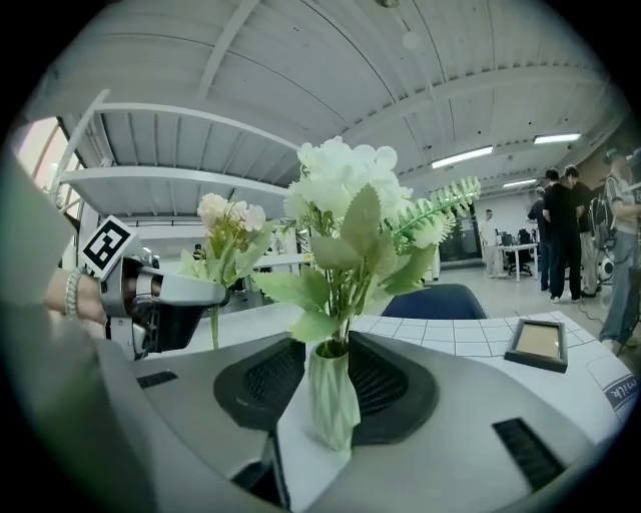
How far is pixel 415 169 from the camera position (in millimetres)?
3014

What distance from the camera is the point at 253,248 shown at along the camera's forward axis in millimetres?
216

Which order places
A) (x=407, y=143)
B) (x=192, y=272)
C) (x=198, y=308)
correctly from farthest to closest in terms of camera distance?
1. (x=407, y=143)
2. (x=192, y=272)
3. (x=198, y=308)

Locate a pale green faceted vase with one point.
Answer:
(332, 401)

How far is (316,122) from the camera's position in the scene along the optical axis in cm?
174.5

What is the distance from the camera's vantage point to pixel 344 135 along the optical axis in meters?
1.97

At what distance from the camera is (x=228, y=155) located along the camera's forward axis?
95.2cm

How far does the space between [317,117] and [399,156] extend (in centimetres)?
190.6

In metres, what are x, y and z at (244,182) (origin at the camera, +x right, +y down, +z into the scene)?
(-0.434, -0.415, 0.733)

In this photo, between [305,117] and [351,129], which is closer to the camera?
[305,117]

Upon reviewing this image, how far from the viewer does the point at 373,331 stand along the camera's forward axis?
391 mm

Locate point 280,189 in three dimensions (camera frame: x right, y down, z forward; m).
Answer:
(-0.272, -0.435, 0.903)

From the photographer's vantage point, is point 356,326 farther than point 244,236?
Yes

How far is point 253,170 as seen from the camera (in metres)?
1.22

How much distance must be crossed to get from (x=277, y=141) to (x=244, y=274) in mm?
1152

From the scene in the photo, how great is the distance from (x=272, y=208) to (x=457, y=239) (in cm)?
538.2

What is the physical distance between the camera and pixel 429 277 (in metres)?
3.78

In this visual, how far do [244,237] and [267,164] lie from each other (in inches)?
51.44
